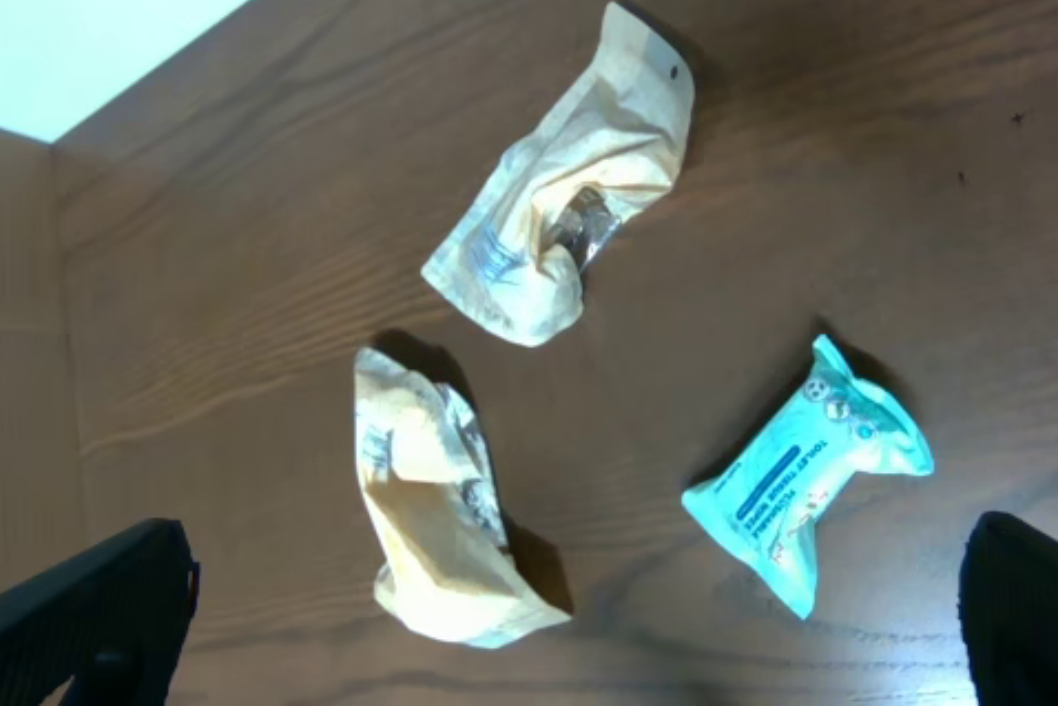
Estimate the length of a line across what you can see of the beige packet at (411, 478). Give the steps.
Physical size ≈ 20.6 cm
Endpoints: (356, 360), (490, 647)
Size in the image = √((490 − 356)² + (647 − 360)²) = 317 px
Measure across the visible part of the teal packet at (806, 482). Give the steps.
Physical size ≈ 11.1 cm
Endpoints: (742, 558), (885, 392)
Size in the image = √((885 − 742)² + (558 − 392)²) = 219 px
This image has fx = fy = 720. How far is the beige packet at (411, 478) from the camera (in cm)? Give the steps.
Depth = focal length × physical size ÷ size in the image = 720 × 20.6 ÷ 317 = 46.8 cm
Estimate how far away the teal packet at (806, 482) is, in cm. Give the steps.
Depth = focal length × physical size ÷ size in the image = 720 × 11.1 ÷ 219 = 36.5 cm
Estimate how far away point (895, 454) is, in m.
0.338
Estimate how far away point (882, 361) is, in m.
0.384
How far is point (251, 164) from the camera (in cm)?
62.9
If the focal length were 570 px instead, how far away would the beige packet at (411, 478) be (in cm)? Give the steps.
Depth = focal length × physical size ÷ size in the image = 570 × 20.6 ÷ 317 = 37.0 cm
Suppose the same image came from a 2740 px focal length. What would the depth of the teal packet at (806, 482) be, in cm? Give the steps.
Depth = focal length × physical size ÷ size in the image = 2740 × 11.1 ÷ 219 = 138.9 cm
